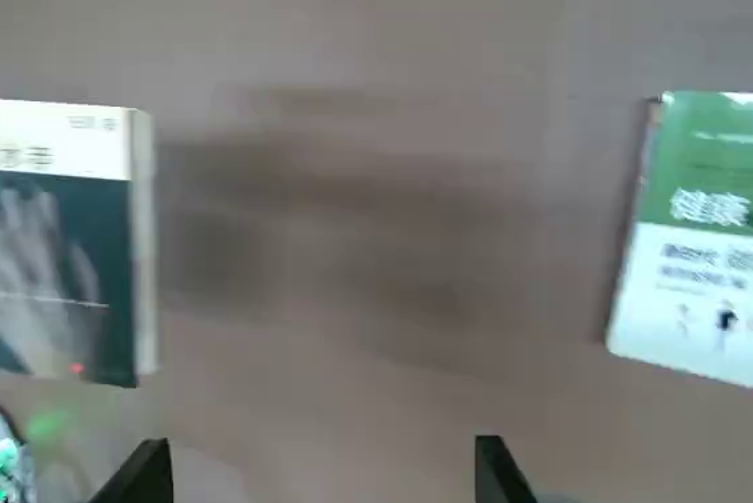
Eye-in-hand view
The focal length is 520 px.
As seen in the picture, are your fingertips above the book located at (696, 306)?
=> no
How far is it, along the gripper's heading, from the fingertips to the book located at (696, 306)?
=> approximately 297 mm
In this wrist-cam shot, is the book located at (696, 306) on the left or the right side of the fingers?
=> right
